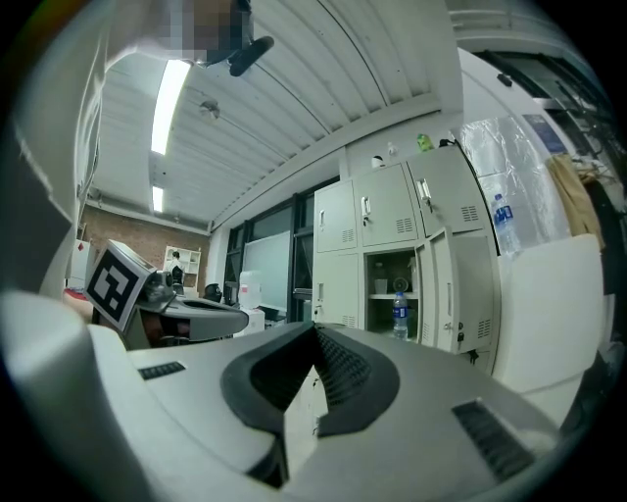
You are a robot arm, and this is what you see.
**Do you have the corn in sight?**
No.

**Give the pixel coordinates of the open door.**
443,292

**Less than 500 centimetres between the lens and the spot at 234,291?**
Yes.

